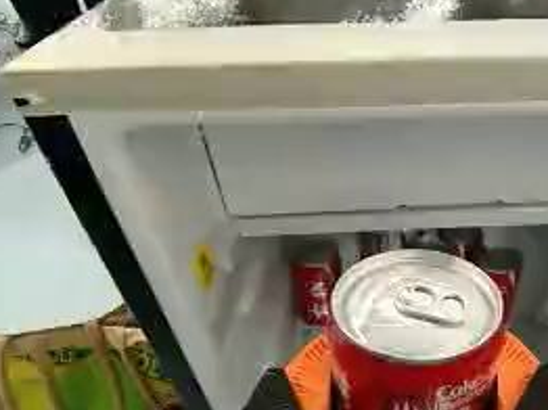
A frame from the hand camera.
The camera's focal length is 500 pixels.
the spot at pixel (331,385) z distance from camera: 16.1 centimeters
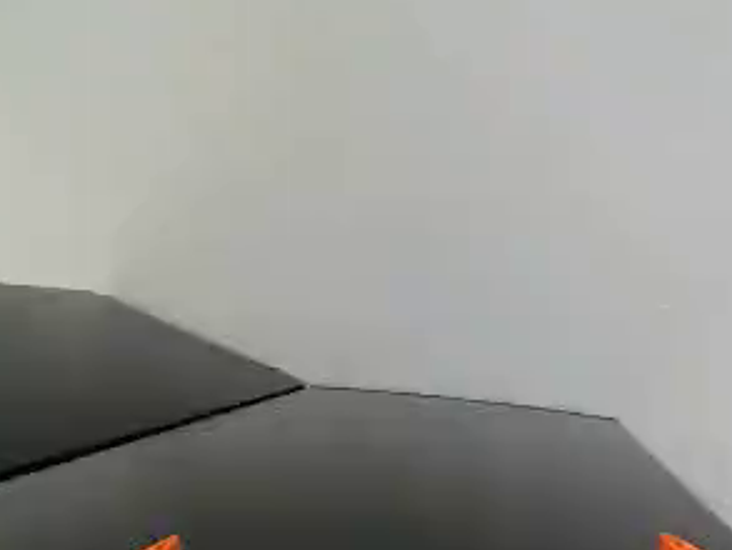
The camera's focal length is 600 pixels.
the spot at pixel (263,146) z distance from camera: 97.7 centimeters
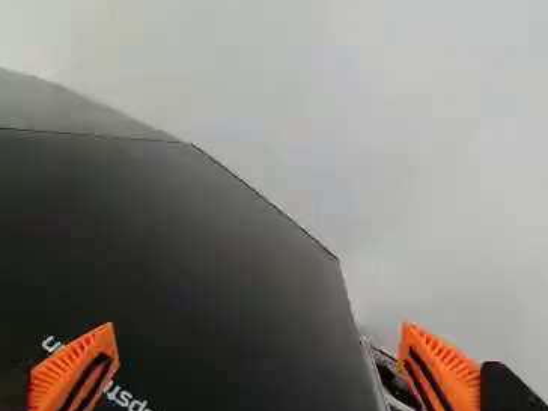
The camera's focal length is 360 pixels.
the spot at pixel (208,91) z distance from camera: 87.8 centimeters
